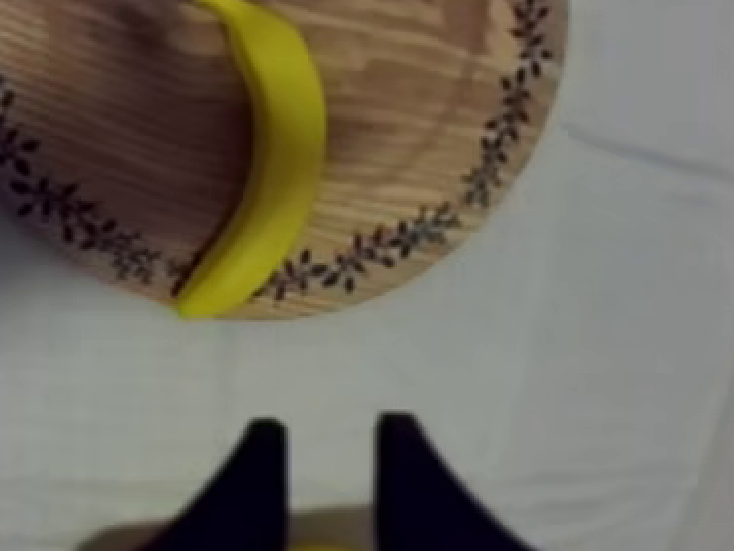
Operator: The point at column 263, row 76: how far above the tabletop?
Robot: Approximately 2.8 centimetres
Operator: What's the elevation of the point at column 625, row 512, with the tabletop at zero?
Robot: Approximately 0.0 centimetres
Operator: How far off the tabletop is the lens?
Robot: Approximately 35.2 centimetres
